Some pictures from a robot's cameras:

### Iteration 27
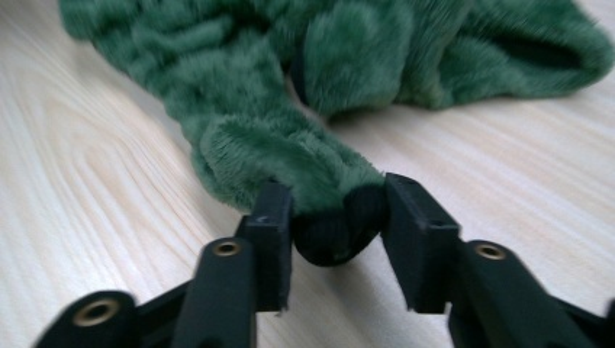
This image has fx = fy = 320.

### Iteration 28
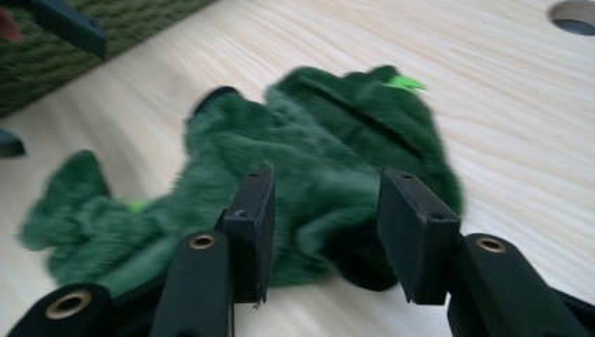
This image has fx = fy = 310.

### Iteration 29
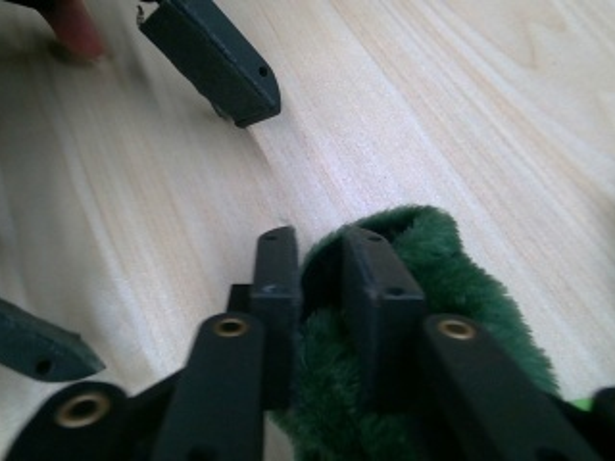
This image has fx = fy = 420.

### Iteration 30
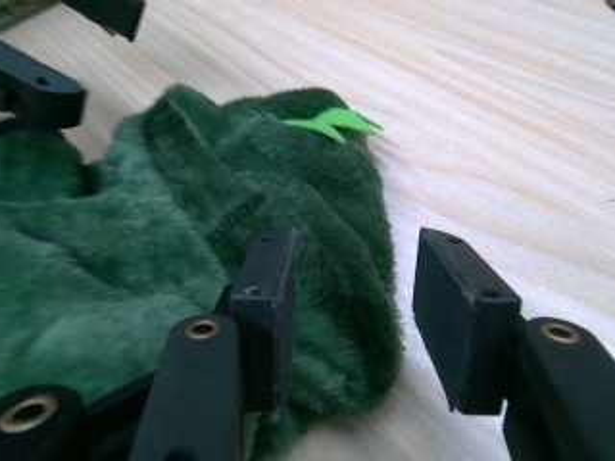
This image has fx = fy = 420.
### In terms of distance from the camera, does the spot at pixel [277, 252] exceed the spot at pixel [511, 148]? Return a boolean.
False

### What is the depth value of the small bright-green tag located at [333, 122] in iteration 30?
Estimated at 14.7 centimetres.

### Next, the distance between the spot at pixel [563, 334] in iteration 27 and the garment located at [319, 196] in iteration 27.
Estimated: 5.8 centimetres.

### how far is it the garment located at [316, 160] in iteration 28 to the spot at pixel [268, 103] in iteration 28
The distance is about 7.7 centimetres.

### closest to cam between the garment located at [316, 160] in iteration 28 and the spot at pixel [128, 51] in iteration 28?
It looks like the garment located at [316, 160] in iteration 28 is nearer.

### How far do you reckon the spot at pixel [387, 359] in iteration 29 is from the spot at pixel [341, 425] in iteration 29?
About 1.8 centimetres.

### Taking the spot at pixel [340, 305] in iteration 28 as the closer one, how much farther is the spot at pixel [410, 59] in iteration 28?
Roughly 8.7 centimetres.

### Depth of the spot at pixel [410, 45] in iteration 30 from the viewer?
The camera is 21.1 centimetres from the spot at pixel [410, 45] in iteration 30.

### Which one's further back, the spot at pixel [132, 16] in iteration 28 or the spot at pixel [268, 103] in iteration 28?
The spot at pixel [132, 16] in iteration 28 is further away.

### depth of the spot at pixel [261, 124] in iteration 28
Around 18.7 centimetres.

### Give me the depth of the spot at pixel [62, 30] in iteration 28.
18.7 centimetres or so.

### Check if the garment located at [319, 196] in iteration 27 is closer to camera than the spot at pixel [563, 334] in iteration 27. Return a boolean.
False

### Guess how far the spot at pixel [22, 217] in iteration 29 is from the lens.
Roughly 11.9 centimetres from the viewpoint.

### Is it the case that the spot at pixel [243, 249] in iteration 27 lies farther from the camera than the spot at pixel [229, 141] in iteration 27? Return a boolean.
False

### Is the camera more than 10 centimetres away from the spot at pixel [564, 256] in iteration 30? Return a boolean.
True

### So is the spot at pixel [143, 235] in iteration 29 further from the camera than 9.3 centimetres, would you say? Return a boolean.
True

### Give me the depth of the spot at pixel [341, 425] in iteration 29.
Depth: 7.7 centimetres.

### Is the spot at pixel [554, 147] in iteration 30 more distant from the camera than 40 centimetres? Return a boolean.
False

